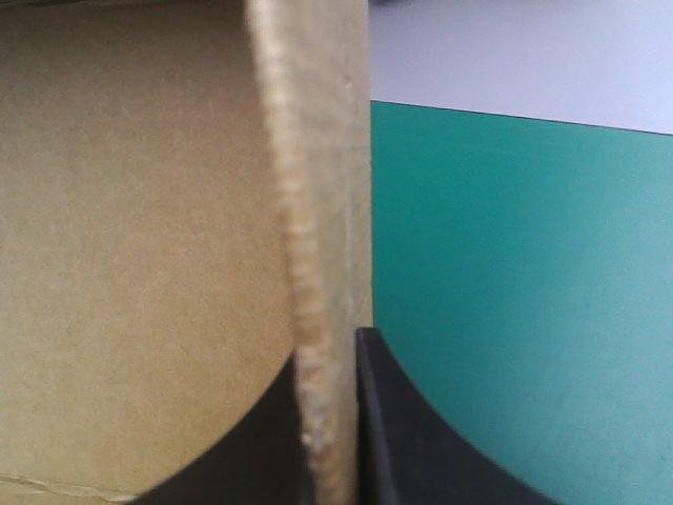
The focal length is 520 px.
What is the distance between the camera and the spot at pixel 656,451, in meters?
0.403 m
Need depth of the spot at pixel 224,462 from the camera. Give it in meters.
0.068 m
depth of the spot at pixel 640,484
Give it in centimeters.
39.7 cm
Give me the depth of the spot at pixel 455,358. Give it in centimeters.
50.8 cm
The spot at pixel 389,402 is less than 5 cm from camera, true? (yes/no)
No
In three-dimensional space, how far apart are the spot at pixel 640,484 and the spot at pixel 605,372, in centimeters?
8.7 cm
